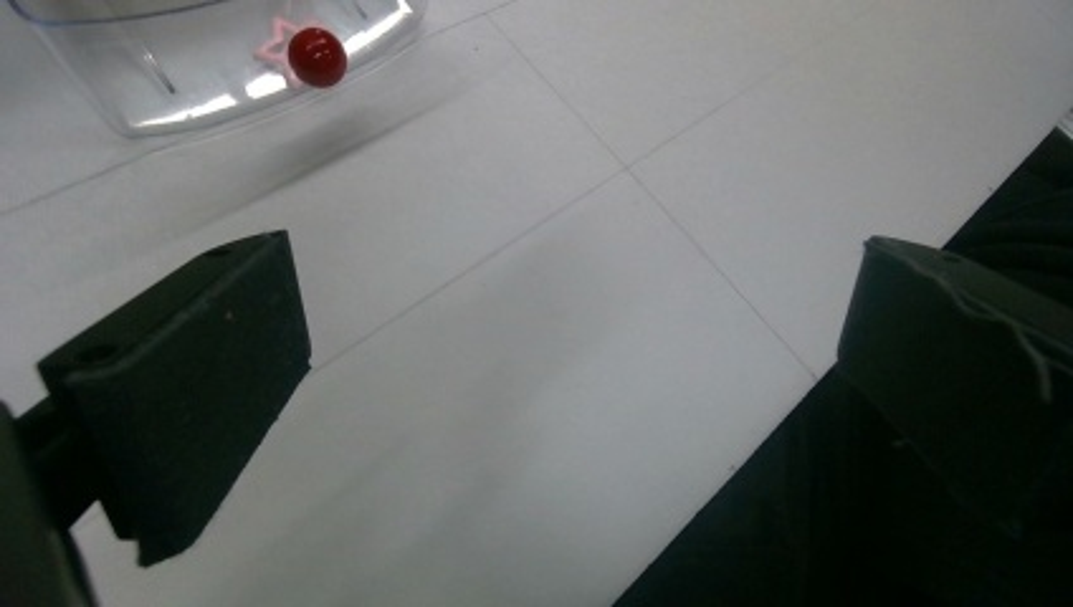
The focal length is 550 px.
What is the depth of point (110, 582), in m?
0.13
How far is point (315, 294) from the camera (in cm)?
17.3
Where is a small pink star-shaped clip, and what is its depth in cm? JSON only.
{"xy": [269, 54], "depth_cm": 20.3}
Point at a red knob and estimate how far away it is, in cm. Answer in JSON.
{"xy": [315, 49], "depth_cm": 16.6}
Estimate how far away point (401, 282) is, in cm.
18.1
